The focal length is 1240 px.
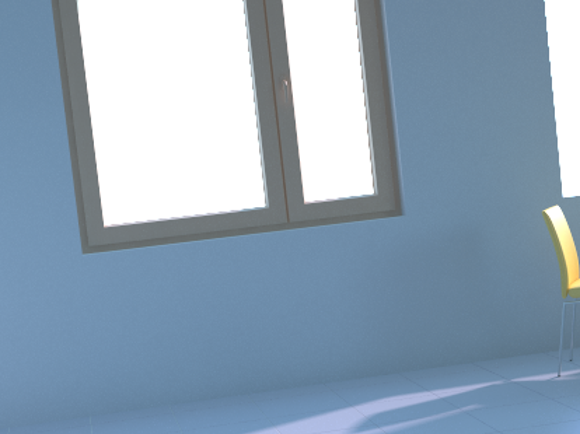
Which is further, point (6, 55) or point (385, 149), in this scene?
point (385, 149)

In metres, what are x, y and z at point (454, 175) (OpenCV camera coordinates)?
(0.76, -0.19, 5.72)

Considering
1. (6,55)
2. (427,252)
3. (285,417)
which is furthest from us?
(427,252)

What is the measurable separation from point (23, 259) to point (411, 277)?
175cm

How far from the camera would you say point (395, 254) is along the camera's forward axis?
224 inches

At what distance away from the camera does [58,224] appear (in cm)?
541

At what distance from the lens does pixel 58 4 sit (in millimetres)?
5462

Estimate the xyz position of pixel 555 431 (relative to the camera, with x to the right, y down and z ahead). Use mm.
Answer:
(917, 743, 4286)

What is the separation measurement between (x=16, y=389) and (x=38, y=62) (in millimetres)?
1430

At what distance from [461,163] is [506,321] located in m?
0.77

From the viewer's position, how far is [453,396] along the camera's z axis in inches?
199

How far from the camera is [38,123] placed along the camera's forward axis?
5384 millimetres

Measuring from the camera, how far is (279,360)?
5607mm

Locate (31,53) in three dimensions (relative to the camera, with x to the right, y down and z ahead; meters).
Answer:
(-1.12, -0.70, 5.37)

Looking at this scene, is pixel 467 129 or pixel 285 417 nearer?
pixel 285 417

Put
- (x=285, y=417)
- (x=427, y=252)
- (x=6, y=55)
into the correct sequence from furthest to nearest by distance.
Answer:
(x=427, y=252)
(x=6, y=55)
(x=285, y=417)

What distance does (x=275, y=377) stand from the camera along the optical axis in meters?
5.60

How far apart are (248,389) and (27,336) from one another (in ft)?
3.32

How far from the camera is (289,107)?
18.5 feet

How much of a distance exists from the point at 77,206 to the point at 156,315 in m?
0.60

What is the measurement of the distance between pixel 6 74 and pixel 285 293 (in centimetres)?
156

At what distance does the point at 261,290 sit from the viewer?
5.58m
